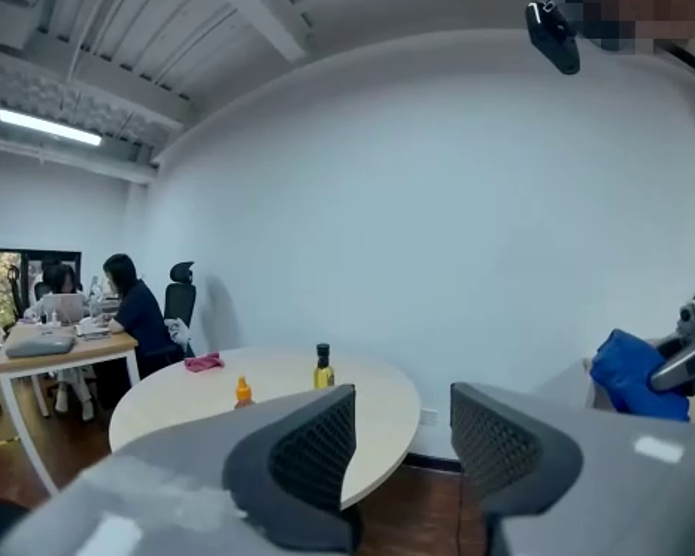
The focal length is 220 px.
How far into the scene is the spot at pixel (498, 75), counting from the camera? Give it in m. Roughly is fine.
0.78 m
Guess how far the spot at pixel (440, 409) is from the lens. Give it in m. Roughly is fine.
1.02 m
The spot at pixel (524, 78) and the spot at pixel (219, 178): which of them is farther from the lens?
The spot at pixel (219, 178)
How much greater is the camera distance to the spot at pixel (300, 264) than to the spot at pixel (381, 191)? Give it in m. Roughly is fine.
0.24 m
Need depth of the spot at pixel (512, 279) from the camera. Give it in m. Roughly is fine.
0.85 m
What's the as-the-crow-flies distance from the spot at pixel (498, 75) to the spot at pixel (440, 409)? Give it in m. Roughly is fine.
1.87 m
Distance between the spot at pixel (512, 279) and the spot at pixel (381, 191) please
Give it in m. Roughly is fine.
0.79 m
